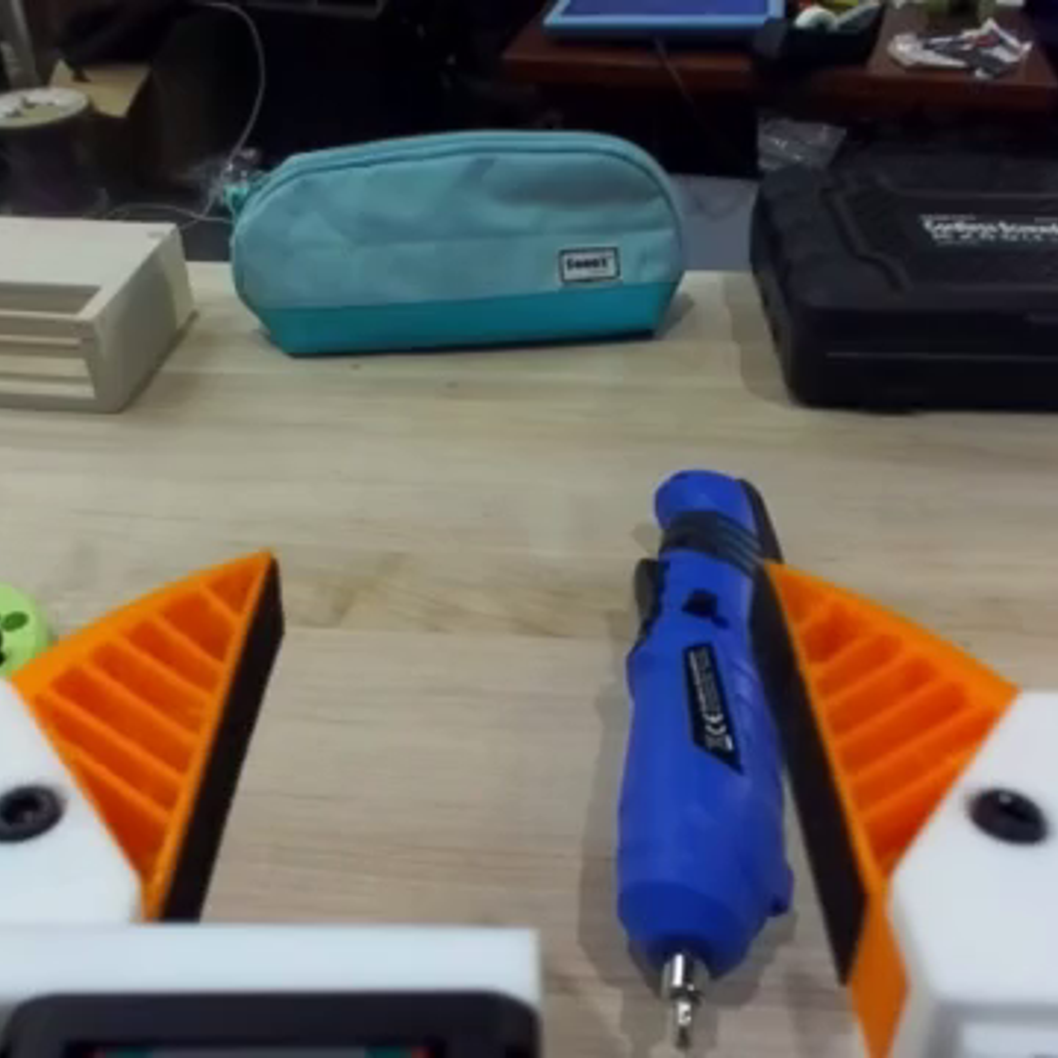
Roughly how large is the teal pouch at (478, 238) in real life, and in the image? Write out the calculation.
True size ≈ 23.4 cm
Endpoints: (232, 253), (681, 226)
Size in pixels = √((681 - 232)² + (253 - 226)²) = 450 px
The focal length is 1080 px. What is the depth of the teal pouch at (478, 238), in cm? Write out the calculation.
Distance from the camera = focal length × true size / size in pixels = 1080 × 23.4 / 450 = 56.2 cm
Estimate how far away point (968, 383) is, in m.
0.51
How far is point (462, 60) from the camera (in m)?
2.46
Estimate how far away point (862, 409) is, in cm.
52.3
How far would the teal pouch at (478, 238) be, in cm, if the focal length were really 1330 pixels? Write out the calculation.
Distance from the camera = focal length × true size / size in pixels = 1330 × 23.4 / 450 = 69.2 cm
